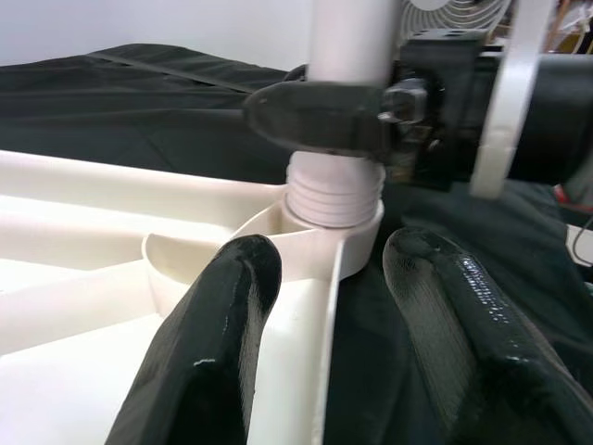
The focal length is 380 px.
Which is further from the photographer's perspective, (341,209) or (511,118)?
(341,209)

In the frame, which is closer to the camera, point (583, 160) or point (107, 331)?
point (583, 160)

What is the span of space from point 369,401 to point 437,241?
0.317 ft

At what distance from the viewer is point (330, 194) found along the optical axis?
6.97 inches

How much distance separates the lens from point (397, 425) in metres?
0.14

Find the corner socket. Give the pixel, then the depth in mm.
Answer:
(320,227), 184 mm

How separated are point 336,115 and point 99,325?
13.7 cm

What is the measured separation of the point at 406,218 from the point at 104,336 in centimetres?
20.6

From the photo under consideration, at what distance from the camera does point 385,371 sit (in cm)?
16.3

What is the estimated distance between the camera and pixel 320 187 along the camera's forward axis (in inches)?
6.96

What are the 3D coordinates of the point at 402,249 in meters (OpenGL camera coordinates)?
(0.025, -0.006, -0.090)

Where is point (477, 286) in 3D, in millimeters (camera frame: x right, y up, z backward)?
(32, -11, -66)

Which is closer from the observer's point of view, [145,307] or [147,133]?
[145,307]

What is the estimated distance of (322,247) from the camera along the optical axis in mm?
186

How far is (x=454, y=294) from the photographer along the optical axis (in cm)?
6.6

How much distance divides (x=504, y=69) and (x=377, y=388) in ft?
0.42

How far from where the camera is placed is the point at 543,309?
0.21 meters

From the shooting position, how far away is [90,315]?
0.531ft
